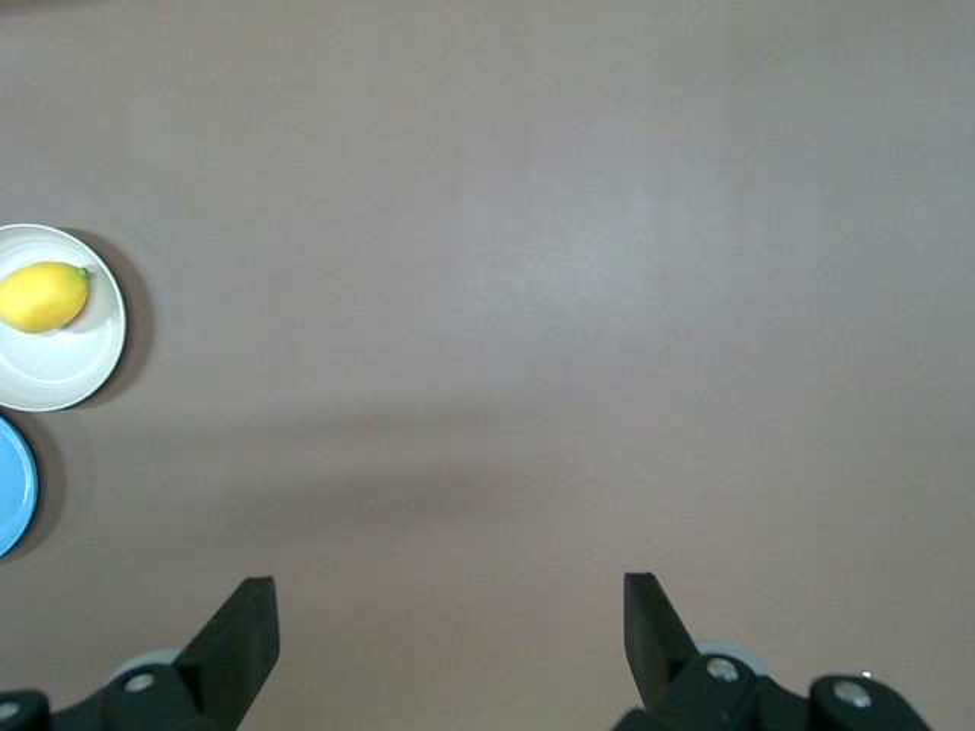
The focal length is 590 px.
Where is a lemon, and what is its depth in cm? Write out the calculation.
Position in the image: (46, 293)
Edge pixels: (44, 262), (44, 331)
Size in the image = 331 - 262 = 69 px
True size ~ 7.0 cm
Depth = focal length * true size / size in the image = 590 * 7.0 / 69 = 59.9 cm
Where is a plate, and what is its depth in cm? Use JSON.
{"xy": [52, 369], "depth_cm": 64.2}
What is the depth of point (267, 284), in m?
0.634
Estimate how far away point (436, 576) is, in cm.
65.7
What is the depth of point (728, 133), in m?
0.608
